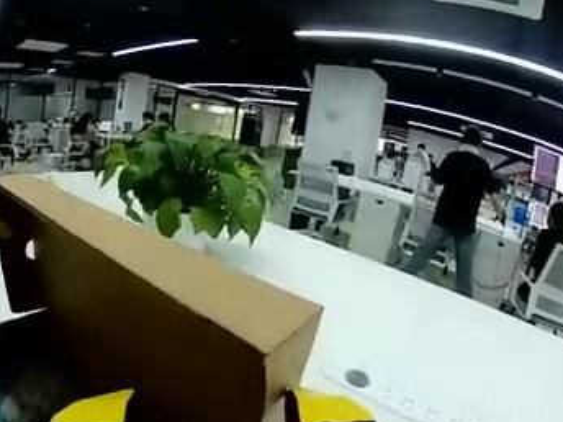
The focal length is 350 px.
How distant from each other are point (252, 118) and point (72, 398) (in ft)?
18.703

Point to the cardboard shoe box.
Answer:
(175,301)

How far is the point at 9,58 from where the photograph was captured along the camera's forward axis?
14.718 feet

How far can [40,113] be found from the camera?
5187 mm

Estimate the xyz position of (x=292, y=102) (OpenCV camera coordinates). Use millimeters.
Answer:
(234, -1868, 5760)

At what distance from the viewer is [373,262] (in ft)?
3.329

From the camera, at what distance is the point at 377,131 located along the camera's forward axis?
5728mm

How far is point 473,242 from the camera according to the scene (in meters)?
2.503

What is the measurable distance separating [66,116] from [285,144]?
13.586 feet

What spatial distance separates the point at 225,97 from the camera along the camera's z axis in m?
5.600

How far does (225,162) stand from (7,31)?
6104mm

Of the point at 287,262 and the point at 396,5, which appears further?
the point at 396,5

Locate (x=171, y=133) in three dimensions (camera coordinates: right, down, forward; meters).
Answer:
(-0.197, -0.146, 0.598)

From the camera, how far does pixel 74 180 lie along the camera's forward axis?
133.6 cm

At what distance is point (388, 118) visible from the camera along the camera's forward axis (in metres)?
5.952

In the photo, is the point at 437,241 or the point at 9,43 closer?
the point at 437,241

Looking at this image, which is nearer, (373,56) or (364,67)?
(373,56)

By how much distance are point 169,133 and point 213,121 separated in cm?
534.0
